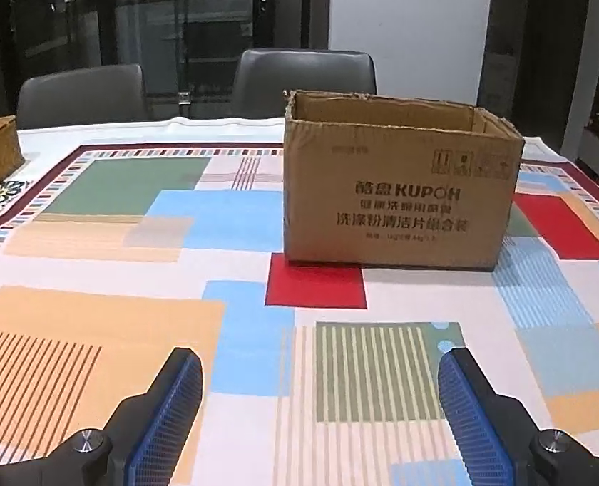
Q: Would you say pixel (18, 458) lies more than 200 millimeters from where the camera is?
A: Yes.
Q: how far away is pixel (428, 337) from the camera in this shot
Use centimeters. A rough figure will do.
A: 37
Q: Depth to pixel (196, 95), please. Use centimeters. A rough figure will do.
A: 172
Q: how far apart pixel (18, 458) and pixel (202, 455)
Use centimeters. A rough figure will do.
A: 14
